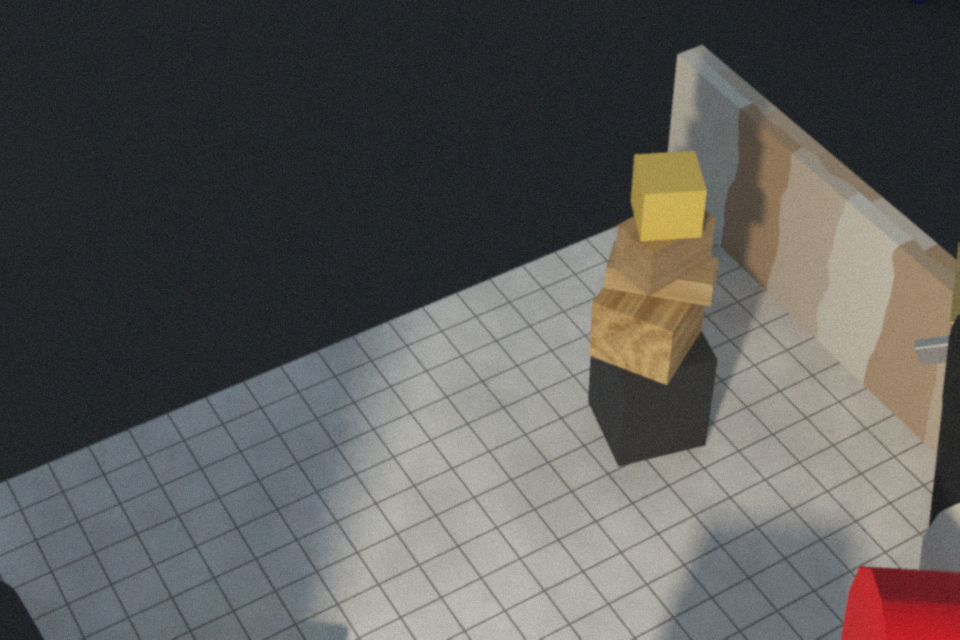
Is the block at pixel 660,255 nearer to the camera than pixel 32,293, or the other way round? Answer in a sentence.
Looking at pixel 32,293 and the block at pixel 660,255, the camera sits closer to the block at pixel 660,255.
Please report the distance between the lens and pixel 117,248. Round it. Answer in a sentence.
Looking through the camera, pixel 117,248 is about 236 cm away.
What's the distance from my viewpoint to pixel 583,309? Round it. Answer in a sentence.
The z-distance from the camera to pixel 583,309 is 105 cm.
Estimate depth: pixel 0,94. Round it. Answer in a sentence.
The scene depth at pixel 0,94 is 263 cm.
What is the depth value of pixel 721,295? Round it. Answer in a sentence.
The camera sees pixel 721,295 at a depth of 106 cm.
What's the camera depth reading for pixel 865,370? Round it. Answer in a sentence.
The scene depth at pixel 865,370 is 99 cm.
